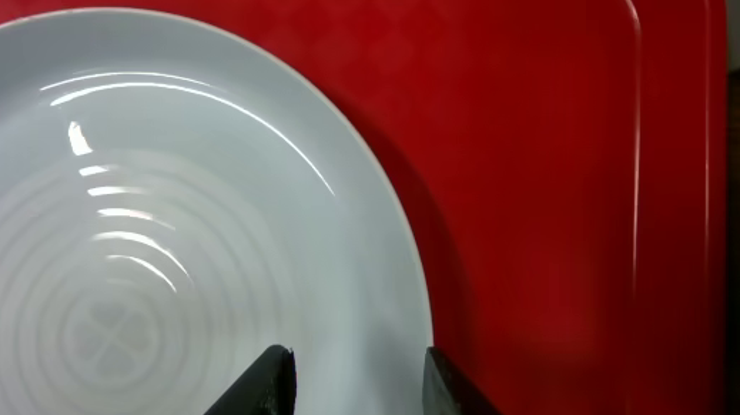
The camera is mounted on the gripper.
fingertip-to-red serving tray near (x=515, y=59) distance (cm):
10.5
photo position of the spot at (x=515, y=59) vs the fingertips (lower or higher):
higher
